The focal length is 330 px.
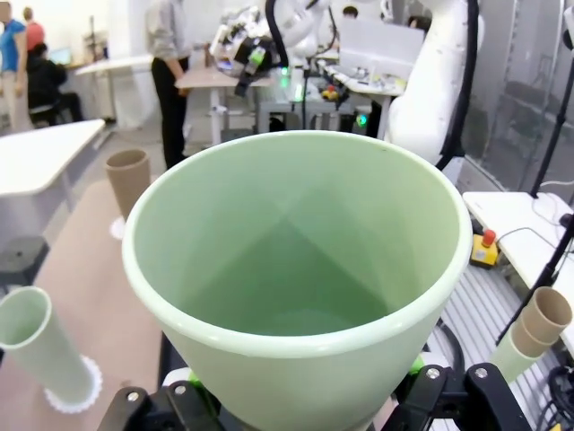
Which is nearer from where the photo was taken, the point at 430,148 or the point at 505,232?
the point at 430,148

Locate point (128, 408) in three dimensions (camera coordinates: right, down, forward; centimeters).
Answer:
(-4.8, 5.6, 7.9)

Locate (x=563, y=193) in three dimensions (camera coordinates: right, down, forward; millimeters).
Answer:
(2004, -199, 1752)

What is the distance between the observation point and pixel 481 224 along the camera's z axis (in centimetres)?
88.5

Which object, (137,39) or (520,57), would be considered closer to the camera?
(520,57)

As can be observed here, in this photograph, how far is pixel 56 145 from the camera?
39.41 inches

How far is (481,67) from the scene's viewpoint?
2.832m

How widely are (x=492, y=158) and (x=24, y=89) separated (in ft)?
15.123

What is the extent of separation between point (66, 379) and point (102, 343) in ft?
0.397

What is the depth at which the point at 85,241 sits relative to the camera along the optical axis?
59.1 cm

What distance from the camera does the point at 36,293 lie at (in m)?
0.289

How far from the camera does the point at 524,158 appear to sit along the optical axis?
8.172ft

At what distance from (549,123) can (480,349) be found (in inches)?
101.86

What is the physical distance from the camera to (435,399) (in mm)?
79

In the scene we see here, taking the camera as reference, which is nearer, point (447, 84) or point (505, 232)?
point (447, 84)

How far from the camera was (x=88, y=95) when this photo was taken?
10.107 ft

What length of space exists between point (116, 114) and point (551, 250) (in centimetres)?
390.2
